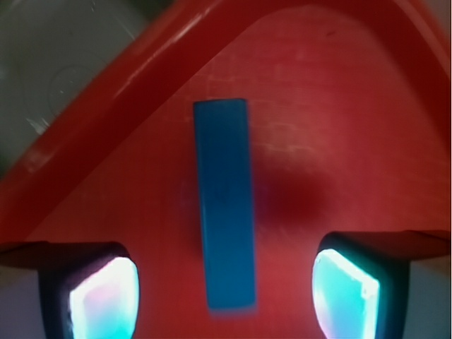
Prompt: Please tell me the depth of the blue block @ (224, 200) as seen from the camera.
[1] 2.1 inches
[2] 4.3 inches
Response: 2

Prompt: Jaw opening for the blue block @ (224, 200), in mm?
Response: 24 millimetres

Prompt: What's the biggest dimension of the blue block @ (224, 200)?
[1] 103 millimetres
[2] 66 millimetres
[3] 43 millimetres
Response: 1

